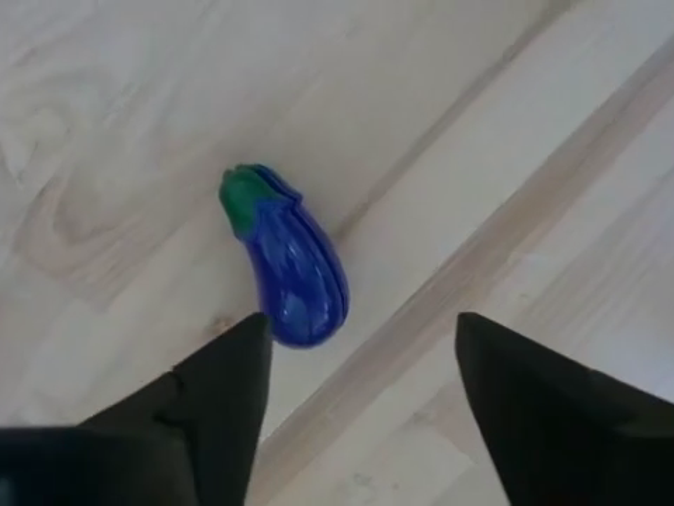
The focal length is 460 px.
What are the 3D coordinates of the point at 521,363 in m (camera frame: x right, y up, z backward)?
(0.032, -0.019, -0.078)

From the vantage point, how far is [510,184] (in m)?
0.200

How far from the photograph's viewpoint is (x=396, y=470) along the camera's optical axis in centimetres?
23.4

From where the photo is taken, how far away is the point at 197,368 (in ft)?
0.244

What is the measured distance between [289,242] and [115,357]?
0.097 meters

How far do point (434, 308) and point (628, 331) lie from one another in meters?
0.106

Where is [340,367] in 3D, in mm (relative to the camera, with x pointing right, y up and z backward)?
(1, -53, -212)

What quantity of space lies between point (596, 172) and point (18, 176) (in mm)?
239

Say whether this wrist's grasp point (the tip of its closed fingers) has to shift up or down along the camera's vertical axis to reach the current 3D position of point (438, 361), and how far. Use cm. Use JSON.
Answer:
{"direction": "down", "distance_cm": 3.2}

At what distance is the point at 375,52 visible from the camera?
176 millimetres

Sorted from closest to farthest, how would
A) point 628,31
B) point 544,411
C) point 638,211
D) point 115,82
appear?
point 544,411 < point 115,82 < point 628,31 < point 638,211

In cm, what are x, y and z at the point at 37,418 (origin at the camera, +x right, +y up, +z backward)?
(-13.2, -7.3, -19.5)

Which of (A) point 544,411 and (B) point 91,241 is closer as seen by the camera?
(A) point 544,411

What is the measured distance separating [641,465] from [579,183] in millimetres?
177

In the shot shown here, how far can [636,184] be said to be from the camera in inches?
8.25

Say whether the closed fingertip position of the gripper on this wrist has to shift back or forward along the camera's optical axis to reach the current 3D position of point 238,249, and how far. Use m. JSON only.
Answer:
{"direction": "forward", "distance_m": 0.079}

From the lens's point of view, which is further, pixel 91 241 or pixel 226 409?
pixel 91 241

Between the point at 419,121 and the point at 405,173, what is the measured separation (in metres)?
0.022

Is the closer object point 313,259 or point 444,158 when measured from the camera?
point 313,259

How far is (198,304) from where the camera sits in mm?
193

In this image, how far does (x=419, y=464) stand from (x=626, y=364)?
0.120 m

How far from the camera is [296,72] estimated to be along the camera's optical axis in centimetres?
17.4

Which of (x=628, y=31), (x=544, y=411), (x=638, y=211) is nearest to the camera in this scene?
(x=544, y=411)

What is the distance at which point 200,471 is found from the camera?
0.203 ft

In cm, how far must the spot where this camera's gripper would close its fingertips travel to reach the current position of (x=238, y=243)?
9.6

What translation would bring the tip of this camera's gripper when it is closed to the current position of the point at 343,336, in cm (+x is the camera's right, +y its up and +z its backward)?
(-0.5, -1.8, -9.8)

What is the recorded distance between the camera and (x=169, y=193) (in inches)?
7.03
